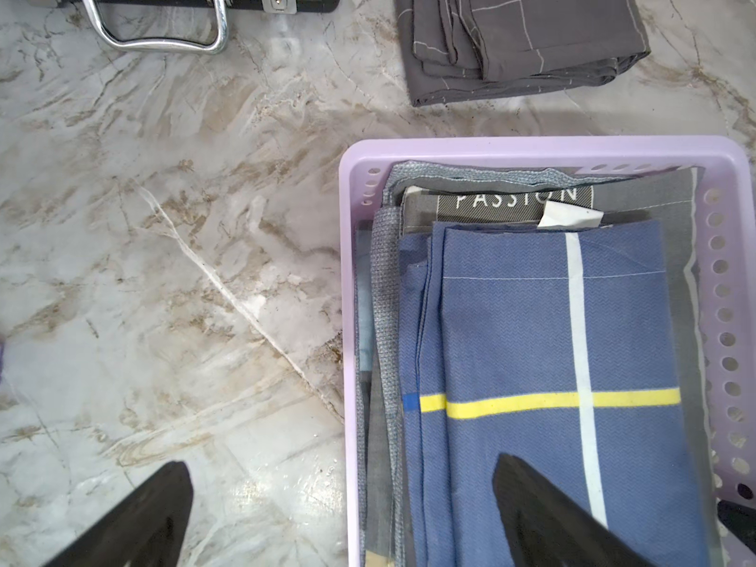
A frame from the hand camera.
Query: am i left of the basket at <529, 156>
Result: Yes
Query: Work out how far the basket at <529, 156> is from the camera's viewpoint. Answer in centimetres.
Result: 19.6cm
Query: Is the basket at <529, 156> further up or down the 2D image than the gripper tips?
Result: Up
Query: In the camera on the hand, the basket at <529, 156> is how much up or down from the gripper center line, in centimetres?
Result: Up by 6.9cm
